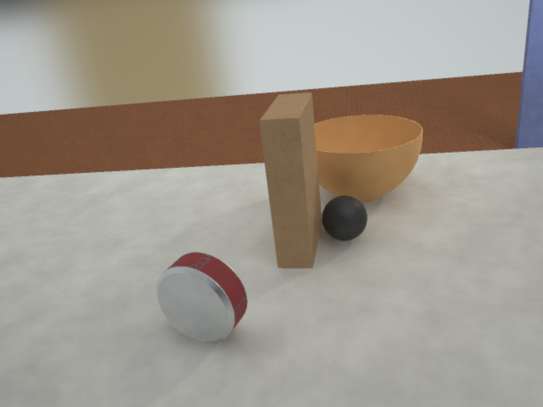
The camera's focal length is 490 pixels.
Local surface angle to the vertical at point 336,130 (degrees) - 6°
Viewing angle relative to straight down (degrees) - 65°
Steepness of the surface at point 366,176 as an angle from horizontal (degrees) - 73°
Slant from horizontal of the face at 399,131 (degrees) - 83°
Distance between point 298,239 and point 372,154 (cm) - 16 cm
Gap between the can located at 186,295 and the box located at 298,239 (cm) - 11 cm
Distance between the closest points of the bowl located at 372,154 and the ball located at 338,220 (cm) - 3 cm
